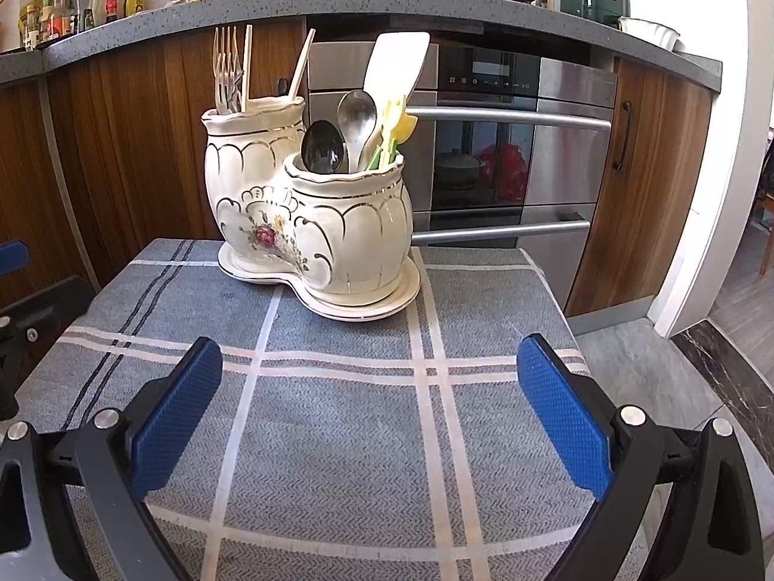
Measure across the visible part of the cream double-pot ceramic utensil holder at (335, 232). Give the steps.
Actual size ≈ 15.3 cm
Edge pixels: (297, 98), (322, 304)
Size in the image = √((322 - 297)² + (304 - 98)²) = 208 px
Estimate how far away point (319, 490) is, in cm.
15.6
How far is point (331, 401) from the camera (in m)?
0.209
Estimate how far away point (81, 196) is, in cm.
51.7
